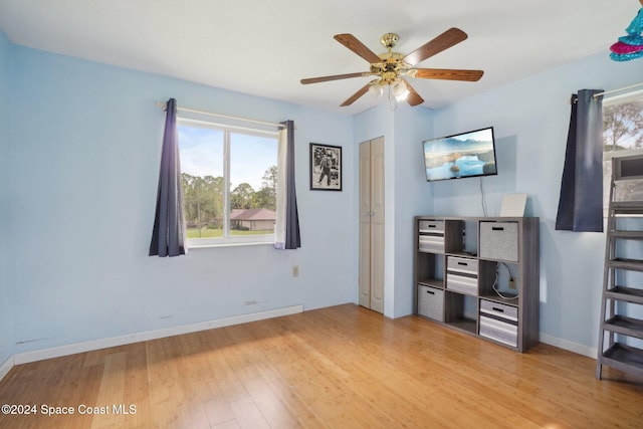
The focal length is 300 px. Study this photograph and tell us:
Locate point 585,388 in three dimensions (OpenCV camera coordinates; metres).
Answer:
(1.79, 1.18, 2.03)

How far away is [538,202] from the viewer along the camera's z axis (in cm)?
279

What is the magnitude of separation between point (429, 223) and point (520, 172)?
100cm

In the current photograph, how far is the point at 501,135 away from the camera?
10.0 feet

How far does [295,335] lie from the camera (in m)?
2.95

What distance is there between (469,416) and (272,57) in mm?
2884

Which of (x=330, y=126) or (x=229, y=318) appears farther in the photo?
(x=330, y=126)

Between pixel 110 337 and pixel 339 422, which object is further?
pixel 110 337

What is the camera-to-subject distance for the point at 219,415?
1.78 metres

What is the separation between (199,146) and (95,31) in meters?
1.18

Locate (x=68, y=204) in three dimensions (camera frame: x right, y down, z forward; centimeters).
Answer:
(-210, -8, 248)

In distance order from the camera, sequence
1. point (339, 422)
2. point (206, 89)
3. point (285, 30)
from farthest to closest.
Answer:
point (206, 89) → point (285, 30) → point (339, 422)

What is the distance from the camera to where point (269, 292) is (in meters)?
3.41

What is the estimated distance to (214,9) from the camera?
1.89 metres

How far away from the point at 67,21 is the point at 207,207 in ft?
5.68

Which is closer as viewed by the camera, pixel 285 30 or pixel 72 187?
pixel 285 30

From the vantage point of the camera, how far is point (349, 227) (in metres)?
3.98

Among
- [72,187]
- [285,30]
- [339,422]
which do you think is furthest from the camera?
[72,187]

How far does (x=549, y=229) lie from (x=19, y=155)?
4.46m

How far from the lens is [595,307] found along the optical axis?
2438mm

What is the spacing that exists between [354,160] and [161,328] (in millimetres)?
2890

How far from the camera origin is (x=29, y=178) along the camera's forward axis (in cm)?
236

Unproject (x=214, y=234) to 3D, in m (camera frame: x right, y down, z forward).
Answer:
(-1.13, 0.21, 3.17)
